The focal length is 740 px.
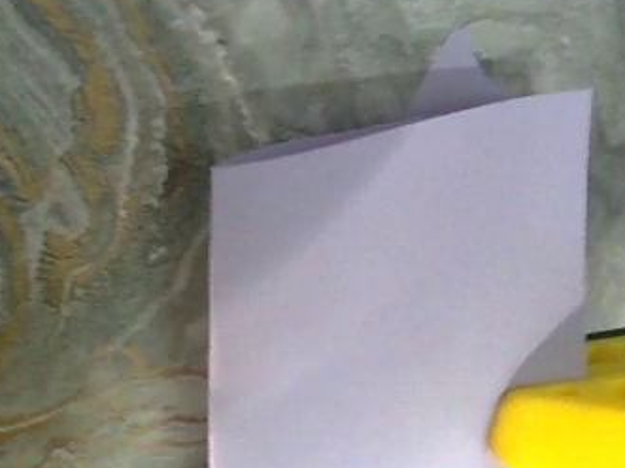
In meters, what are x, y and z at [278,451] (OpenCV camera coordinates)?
(-0.006, 0.037, 0.124)

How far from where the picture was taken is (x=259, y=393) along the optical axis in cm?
11.8

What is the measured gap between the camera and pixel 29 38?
7.7 cm

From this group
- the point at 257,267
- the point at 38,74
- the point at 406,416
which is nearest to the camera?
the point at 38,74

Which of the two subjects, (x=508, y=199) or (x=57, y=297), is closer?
(x=57, y=297)

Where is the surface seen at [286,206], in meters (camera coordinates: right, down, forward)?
(-0.004, -0.004, 0.112)

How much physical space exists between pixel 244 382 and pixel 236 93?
1.76 inches

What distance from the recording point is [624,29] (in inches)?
7.58

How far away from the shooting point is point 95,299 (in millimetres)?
92

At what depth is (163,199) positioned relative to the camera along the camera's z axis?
0.096 meters

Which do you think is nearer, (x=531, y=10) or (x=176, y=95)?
(x=176, y=95)

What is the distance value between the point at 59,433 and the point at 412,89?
80 millimetres

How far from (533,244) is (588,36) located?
5.8 centimetres

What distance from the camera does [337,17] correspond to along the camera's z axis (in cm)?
11.1

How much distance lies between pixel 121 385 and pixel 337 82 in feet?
0.181

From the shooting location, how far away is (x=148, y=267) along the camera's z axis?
9.7cm

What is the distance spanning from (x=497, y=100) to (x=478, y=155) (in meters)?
0.021

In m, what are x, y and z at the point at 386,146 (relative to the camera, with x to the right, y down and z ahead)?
(0.012, -0.015, 0.125)

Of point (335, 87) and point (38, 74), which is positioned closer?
point (38, 74)

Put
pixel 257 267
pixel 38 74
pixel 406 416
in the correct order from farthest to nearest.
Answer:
pixel 406 416, pixel 257 267, pixel 38 74

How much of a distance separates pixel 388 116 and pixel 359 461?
6.3cm

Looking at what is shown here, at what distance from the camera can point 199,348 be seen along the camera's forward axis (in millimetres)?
108

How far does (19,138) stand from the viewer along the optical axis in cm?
7.9
